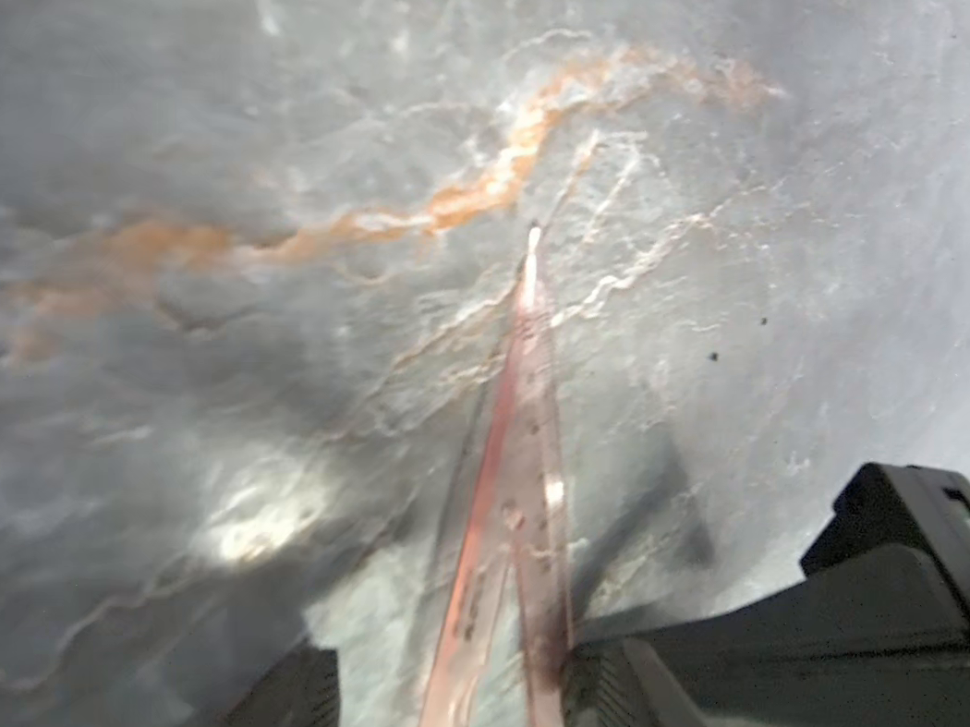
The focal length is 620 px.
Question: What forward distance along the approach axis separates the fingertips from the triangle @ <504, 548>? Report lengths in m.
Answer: approximately 0.028 m

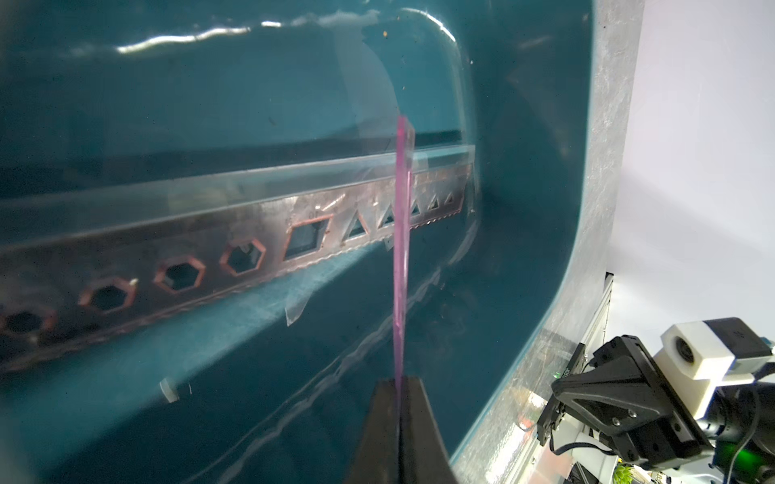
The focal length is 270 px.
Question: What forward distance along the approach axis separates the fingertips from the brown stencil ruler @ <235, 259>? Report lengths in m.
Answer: approximately 0.021 m

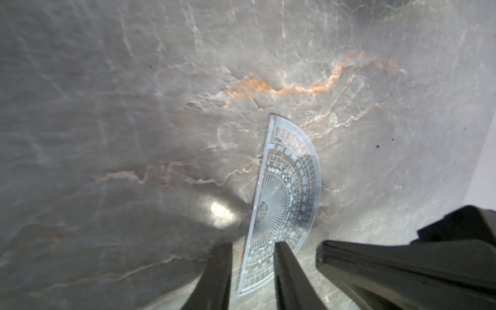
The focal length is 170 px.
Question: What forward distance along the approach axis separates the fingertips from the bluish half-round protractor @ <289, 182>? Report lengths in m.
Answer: approximately 0.029 m

